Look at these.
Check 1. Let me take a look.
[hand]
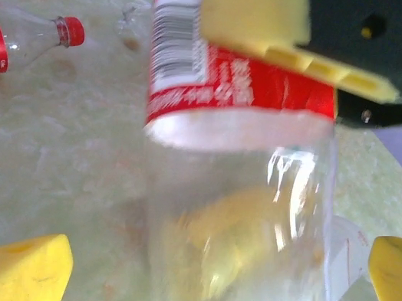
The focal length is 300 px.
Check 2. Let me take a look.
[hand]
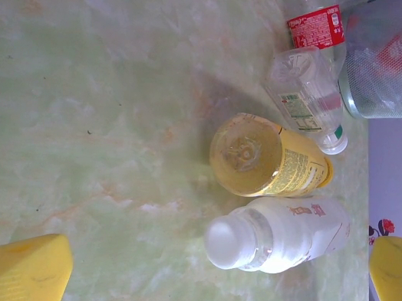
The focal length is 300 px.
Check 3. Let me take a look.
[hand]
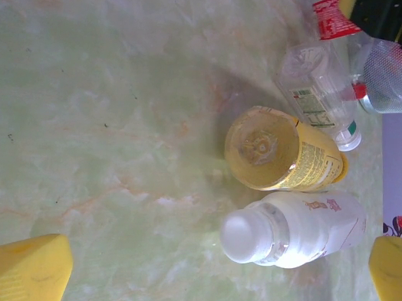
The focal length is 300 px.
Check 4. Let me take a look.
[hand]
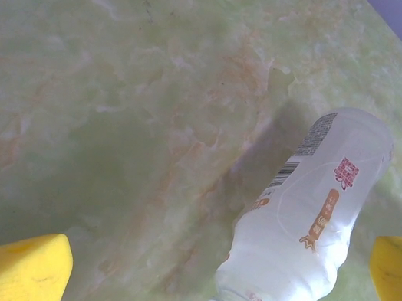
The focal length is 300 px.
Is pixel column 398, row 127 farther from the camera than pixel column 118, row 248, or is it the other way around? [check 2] Pixel column 398, row 127
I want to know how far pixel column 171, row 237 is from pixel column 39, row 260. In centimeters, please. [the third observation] 15.2 centimeters
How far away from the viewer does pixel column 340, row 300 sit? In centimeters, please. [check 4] 23.5 centimeters
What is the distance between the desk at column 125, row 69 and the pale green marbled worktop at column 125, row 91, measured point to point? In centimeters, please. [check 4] 2.1 centimeters
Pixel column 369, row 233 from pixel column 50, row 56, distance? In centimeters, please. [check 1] 46.7 centimeters
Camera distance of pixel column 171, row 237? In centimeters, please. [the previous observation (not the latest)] 23.2 centimeters
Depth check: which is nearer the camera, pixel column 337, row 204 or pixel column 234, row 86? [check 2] Pixel column 234, row 86
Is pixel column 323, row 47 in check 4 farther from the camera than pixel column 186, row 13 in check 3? Yes
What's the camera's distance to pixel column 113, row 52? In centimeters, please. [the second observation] 20.8 centimeters
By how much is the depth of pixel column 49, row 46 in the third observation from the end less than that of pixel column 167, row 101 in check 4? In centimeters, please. 6.2 centimeters
